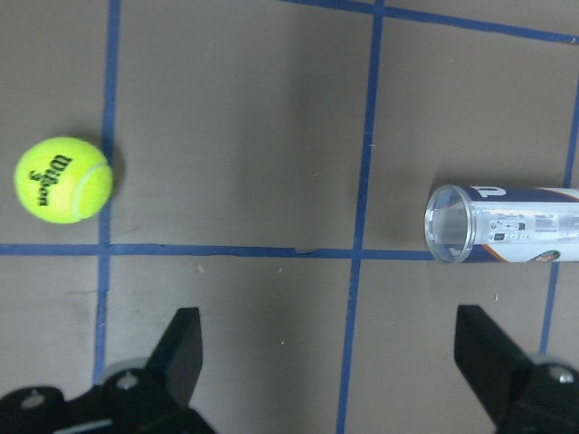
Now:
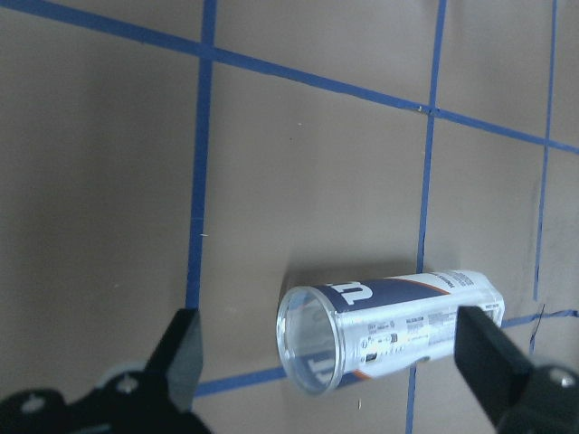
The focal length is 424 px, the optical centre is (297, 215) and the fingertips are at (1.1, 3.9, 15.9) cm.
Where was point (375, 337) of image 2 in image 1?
[503, 222]
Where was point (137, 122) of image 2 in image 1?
[327, 64]
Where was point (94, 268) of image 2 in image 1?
[298, 162]
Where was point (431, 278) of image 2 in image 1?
[572, 191]
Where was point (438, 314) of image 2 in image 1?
[569, 215]
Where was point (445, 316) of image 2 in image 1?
[576, 219]
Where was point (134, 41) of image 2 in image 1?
[324, 7]
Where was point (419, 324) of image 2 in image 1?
[548, 220]
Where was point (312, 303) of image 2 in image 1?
[458, 204]
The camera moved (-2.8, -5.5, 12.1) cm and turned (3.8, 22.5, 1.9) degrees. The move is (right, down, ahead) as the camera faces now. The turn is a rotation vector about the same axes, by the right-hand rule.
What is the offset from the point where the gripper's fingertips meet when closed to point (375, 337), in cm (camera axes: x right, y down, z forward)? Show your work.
In image 1: (503, 222)
Lens distortion: small
Corrected for the turn = (503, 222) rotated by (-3.8, -22.5, -1.9) degrees = (323, 245)
Disparity in y = 245 - 337 = -92 px
Pixels from centre = 245 - 215 = 30 px
Depth = (focal length * move down - pixels from centre * move ahead) / disparity = (424 * (-5.5) - 30 * 12.1) / (-92) = (-2332 - 363) / (-92) = -2695 / (-92) = 29.3 cm
Right of the camera = (x - centre x) * depth / focal length = (375 - 297) * 29.3 / 424 = 5.4 cm
Down from the camera = (y - centre y) * depth / focal length = (337 - 215) * 29.3 / 424 = 8.4 cm
From the fingertips = (right, down, depth) - fingertips = (5.4, 8.4, 29.3) - (1.1, 3.9, 15.9) = (4.3, 4.5, 13.4) cm
Between the fingers? no
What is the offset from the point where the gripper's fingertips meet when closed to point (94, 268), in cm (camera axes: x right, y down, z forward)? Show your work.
In image 1: (298, 162)
Lens distortion: small
Corrected for the turn = (298, 162) rotated by (-3.8, -22.5, -1.9) degrees = (122, 191)
Disparity in y = 191 - 268 = -77 px
Pixels from centre = 191 - 215 = -24 px
Depth = (focal length * move down - pixels from centre * move ahead) / disparity = (424 * (-5.5) - (-24) * 12.1) / (-77) = (-2332 - (-290.4)) / (-77) = -2041.6 / (-77) = 26.5 cm
Right of the camera = (x - centre x) * depth / focal length = (94 - 297) * 26.5 / 424 = -12.7 cm
Down from the camera = (y - centre y) * depth / focal length = (268 - 215) * 26.5 / 424 = 3.3 cm
From the fingertips = (right, down, depth) - fingertips = (-12.7, 3.3, 26.5) - (1.1, 3.9, 15.9) = (-13.8, -0.6, 10.6) cm
Between the fingers? no
